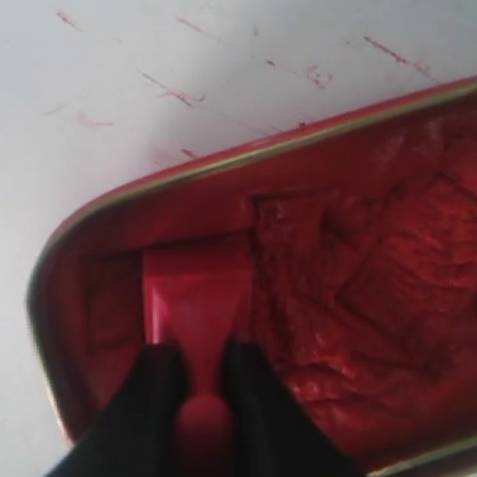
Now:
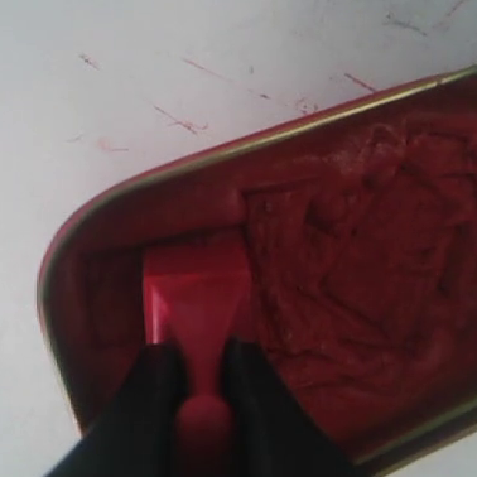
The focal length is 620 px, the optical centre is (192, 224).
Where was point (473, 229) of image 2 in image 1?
out of view
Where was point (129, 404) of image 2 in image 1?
on the gripper
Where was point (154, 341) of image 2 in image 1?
on the gripper
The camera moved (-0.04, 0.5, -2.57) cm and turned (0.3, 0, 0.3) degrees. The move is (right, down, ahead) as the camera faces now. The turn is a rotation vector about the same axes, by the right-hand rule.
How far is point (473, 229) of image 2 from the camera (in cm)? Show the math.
Same point in image 1: out of view, so can't triangulate
Estimated depth ≈ 16.7 cm
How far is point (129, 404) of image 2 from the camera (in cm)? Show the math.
Same point in image 1: it moves with the camera, so can't triangulate
Estimated depth ≈ 9.1 cm
